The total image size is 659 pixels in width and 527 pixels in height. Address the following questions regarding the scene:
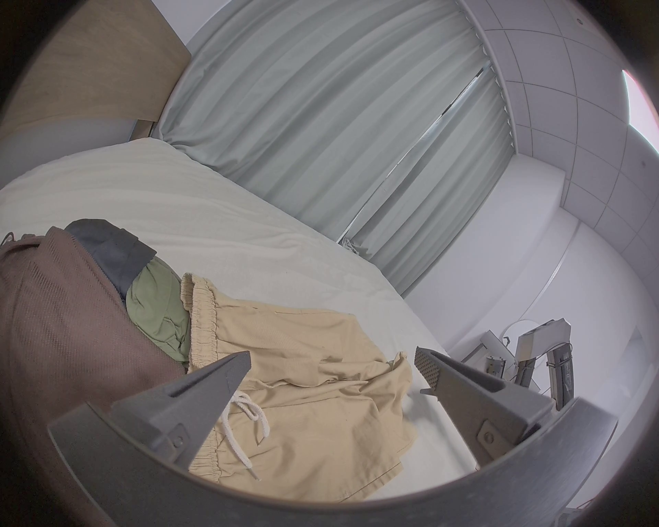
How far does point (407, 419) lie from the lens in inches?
11.98

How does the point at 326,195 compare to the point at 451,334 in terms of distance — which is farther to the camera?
the point at 451,334

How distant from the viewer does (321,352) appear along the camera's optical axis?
0.25m

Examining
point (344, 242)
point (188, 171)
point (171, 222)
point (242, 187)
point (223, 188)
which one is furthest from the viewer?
point (344, 242)

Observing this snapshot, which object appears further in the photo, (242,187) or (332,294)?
(242,187)

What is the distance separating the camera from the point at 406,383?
1.125 feet

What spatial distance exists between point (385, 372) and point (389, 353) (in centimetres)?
17.3

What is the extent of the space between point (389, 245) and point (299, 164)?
1.11 meters

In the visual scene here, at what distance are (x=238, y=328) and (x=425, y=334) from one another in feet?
3.67

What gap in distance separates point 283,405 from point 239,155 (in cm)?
108.9

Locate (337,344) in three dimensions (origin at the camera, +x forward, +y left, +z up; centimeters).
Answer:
(37.6, -1.8, -18.1)

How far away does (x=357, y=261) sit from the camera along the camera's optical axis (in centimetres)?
133.9

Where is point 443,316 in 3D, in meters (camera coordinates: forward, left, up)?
(1.869, -1.374, -0.636)

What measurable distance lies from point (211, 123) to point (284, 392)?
1.16 meters

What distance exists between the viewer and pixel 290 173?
1.01 m

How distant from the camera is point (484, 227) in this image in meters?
1.71

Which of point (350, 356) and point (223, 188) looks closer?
point (350, 356)

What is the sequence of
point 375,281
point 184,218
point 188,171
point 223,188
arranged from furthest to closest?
point 375,281
point 223,188
point 188,171
point 184,218

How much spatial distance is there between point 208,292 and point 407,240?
1769 mm

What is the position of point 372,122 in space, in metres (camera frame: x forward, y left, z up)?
(0.948, -0.277, 0.914)

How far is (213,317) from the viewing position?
0.596 ft

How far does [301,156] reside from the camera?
0.97 metres

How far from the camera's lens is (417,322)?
1.07 meters
